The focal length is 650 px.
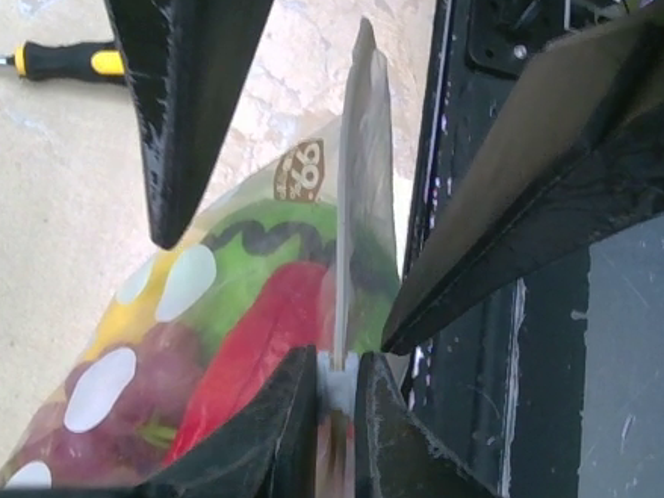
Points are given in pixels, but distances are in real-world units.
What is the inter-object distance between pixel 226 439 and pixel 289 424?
0.033 ft

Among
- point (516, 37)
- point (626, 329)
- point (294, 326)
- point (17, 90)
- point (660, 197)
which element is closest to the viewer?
point (660, 197)

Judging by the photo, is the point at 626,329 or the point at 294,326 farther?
the point at 626,329

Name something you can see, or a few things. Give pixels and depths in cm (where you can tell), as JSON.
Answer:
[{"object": "zipper", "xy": [366, 146]}, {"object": "yellow-and-black screwdriver", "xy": [26, 59], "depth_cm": 37.2}, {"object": "food", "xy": [245, 321], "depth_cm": 18.2}]

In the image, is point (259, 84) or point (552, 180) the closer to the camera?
point (552, 180)

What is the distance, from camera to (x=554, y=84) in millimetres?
107

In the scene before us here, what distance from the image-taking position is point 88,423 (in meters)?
0.19

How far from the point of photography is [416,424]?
9.8cm

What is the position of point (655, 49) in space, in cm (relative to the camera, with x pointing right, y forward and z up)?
(3.9, 7.7, 2.4)

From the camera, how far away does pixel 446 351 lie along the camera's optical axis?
390mm

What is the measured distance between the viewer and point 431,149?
428mm

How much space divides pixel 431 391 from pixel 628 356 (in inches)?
5.37

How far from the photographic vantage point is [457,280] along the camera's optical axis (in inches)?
4.62

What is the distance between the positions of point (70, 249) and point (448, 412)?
23.3 cm

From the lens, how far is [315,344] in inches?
6.35

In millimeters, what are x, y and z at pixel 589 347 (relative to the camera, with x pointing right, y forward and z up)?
(164, 406, -63)

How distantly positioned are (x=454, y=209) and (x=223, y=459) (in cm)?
7.5

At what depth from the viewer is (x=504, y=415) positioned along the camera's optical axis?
0.38m
